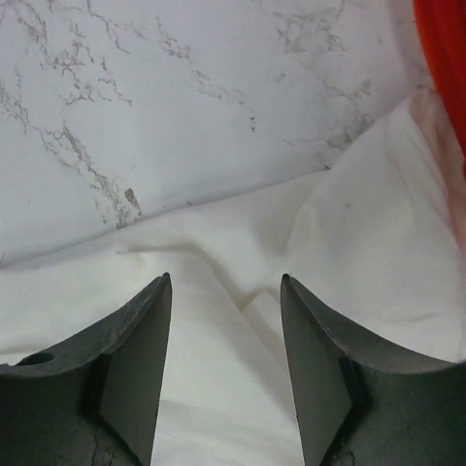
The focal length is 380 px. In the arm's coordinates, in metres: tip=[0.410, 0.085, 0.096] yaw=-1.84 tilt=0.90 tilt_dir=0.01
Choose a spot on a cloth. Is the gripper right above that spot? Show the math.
Cloth: at (375, 232)
Spot straight below the gripper: (269, 267)
Error right in the image ≈ 0.058 m
Error up in the image ≈ 0.020 m
Image right, in the arm's axes = (cos(yaw), sin(yaw)) = (cos(-1.84), sin(-1.84)) = (-0.266, -0.964)
Image up, in the arm's axes = (-sin(yaw), cos(yaw)) = (0.964, -0.266)
Move = error right × image right + error up × image up = 0.058 × (-0.266, -0.964) + 0.020 × (0.964, -0.266) = (0.004, -0.061) m
Goal = tip + move = (0.410, 0.085) + (0.004, -0.061) = (0.414, 0.024) m
Length of the move = √(0.004² + (-0.061)²) = 0.061 m
Lined up (within 0.02 m)? 0.061 ≥ 0.02, so no
